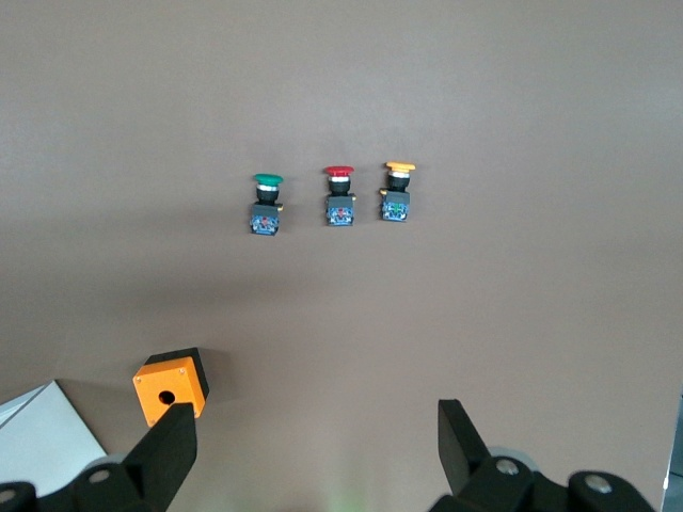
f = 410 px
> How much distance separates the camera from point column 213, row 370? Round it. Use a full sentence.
Seen from the camera, point column 213, row 370 lies at a depth of 62 cm.
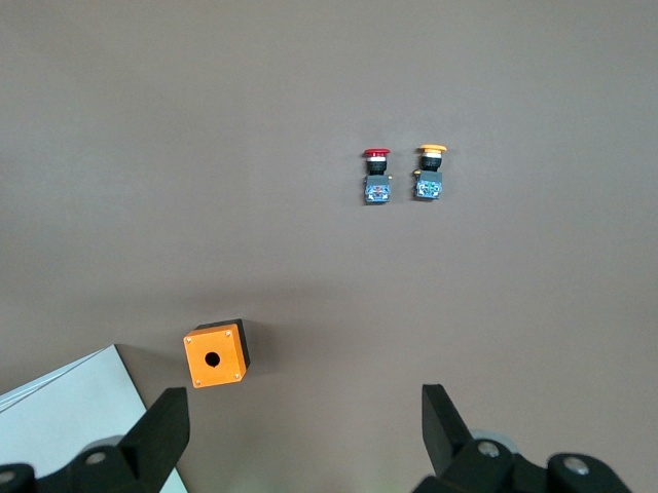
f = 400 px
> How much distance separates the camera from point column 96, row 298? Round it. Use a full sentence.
Seen from the camera, point column 96, row 298 lies at a depth of 63 cm.
